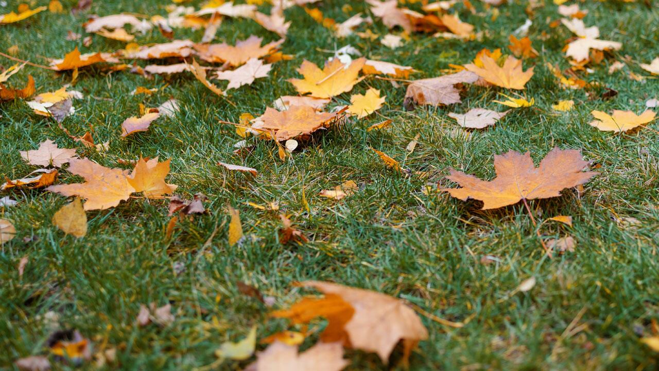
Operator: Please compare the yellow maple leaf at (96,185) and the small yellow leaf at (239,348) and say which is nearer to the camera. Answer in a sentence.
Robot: Depth-wise, of the yellow maple leaf at (96,185) and the small yellow leaf at (239,348), the nearer is the small yellow leaf.
